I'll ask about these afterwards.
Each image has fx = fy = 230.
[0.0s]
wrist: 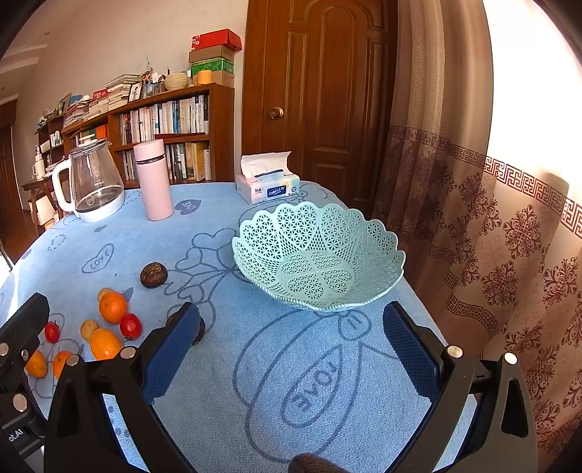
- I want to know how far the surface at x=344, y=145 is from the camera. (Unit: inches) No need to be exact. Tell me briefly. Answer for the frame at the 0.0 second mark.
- The surface at x=344, y=145 sits about 45 inches away.
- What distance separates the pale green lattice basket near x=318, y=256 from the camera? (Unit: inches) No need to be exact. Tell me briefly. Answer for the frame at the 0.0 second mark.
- Looks like 13 inches.
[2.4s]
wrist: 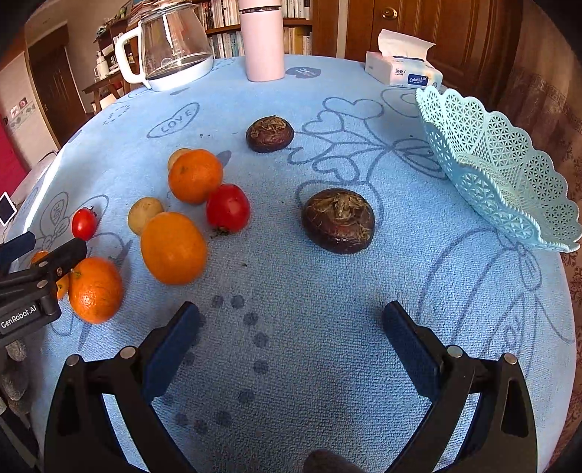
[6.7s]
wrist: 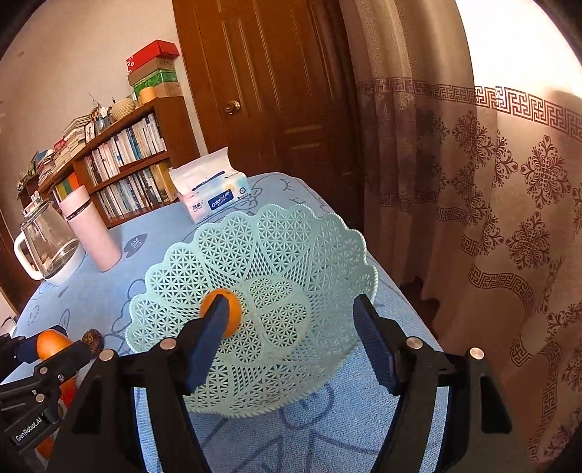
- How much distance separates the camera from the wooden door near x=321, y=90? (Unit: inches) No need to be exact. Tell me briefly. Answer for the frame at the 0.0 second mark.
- It's about 40 inches away.
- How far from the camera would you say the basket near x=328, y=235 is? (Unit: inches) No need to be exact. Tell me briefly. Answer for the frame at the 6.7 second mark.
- 8 inches from the camera.
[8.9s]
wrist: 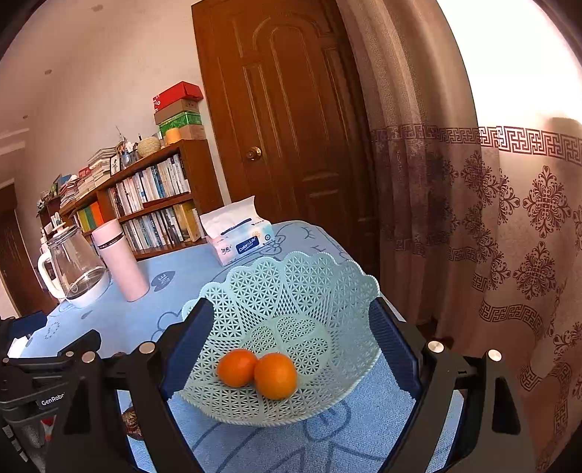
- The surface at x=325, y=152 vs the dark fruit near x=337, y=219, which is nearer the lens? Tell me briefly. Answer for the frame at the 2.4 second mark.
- It's the dark fruit near x=337, y=219.
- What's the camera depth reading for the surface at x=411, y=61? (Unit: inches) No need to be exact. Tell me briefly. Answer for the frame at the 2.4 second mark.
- Looks like 11 inches.
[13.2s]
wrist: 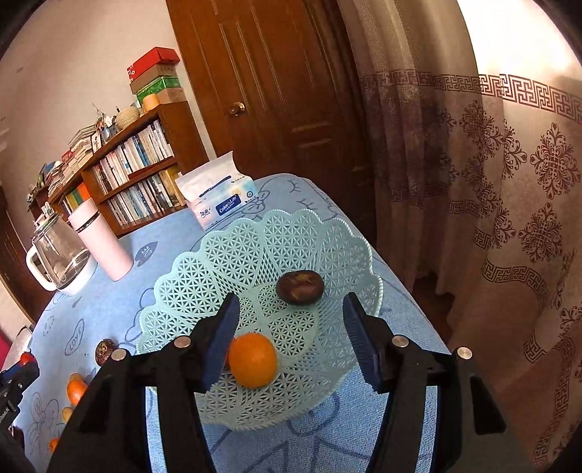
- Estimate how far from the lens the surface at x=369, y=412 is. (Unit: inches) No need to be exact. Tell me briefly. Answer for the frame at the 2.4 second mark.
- Roughly 3 inches.
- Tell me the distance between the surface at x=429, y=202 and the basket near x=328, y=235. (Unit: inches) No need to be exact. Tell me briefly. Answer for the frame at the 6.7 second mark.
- Somewhere around 27 inches.
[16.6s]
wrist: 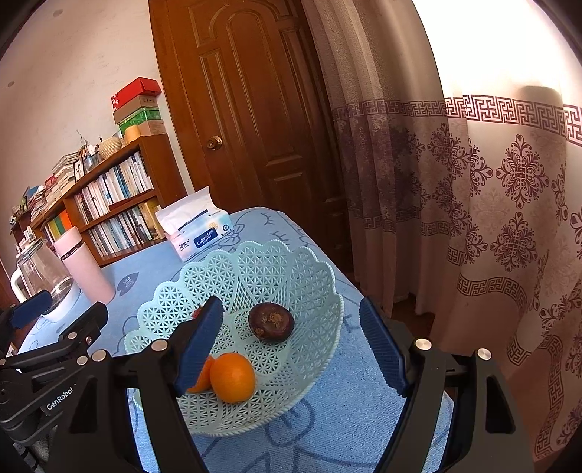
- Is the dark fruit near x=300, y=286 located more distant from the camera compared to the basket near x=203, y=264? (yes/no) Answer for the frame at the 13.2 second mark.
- no
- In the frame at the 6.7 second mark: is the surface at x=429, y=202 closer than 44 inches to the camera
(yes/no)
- yes
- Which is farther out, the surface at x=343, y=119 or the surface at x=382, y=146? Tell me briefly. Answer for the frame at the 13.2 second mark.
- The farther one is the surface at x=343, y=119.
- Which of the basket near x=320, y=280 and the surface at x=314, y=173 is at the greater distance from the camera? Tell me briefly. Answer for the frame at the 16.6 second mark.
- The surface at x=314, y=173 is farther.
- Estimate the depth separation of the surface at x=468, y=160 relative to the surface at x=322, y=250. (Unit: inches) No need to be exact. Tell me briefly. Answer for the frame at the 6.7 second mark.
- About 12 inches.
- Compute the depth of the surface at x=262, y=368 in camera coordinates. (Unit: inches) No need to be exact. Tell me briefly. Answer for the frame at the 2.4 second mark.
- Around 4 inches.
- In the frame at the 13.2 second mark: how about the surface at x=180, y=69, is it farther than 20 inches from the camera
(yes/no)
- yes
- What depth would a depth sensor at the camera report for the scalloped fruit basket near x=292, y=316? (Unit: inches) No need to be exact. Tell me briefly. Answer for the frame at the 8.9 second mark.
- Looks like 10 inches.
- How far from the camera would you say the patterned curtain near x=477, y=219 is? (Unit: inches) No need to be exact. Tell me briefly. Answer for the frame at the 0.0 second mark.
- I'd estimate 20 inches.
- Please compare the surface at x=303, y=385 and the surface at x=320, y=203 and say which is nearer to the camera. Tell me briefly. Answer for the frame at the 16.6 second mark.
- I'd say the surface at x=303, y=385.
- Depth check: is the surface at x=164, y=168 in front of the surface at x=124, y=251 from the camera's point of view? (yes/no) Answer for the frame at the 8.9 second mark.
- no
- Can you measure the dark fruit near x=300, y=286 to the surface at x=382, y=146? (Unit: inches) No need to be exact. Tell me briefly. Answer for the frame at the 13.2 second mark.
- Approximately 29 inches.
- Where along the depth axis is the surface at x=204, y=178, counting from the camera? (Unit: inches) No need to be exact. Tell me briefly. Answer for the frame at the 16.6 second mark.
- The surface at x=204, y=178 sits about 44 inches away.
